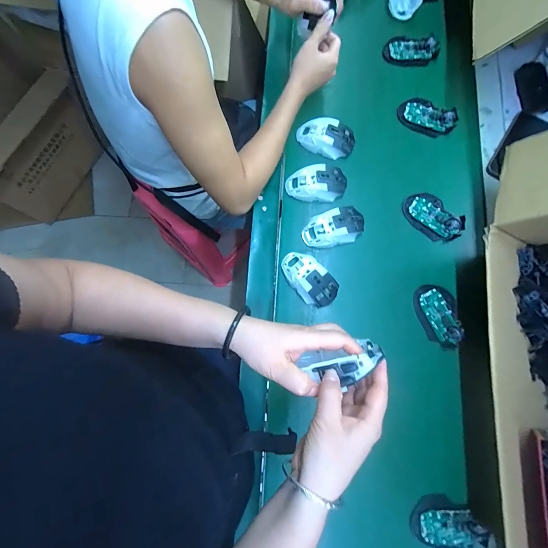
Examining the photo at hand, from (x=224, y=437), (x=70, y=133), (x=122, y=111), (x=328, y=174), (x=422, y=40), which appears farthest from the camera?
(x=70, y=133)

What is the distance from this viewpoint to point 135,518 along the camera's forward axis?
0.224 m

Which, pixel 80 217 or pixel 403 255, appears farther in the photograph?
pixel 80 217

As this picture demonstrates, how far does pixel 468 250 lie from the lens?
0.568 meters

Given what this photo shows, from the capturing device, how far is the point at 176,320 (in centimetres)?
31.8

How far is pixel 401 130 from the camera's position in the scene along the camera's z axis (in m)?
0.623

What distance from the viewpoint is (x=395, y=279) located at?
0.594 m

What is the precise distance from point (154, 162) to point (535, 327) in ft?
2.326

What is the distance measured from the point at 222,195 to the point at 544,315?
545 mm

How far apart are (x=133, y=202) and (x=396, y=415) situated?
1376mm

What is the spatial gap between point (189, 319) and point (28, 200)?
53.44 inches

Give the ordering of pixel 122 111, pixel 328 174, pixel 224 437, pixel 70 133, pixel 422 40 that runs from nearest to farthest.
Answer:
pixel 224 437 < pixel 122 111 < pixel 328 174 < pixel 422 40 < pixel 70 133

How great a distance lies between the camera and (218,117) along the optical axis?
0.426 m

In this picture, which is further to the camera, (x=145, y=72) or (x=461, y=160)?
(x=461, y=160)

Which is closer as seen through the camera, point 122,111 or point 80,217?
point 122,111

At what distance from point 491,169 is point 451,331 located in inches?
13.56

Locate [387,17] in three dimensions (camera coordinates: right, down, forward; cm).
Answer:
(25.0, -56.9, 66.5)

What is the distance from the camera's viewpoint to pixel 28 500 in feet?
0.698

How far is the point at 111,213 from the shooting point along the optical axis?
143.0 centimetres

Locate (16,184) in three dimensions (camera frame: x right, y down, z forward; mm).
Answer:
(-999, -349, 1165)

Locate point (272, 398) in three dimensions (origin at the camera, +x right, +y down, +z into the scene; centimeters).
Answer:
(-0.2, 22.0, 53.2)

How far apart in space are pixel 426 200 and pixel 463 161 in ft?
0.386

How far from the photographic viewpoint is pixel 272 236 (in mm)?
587
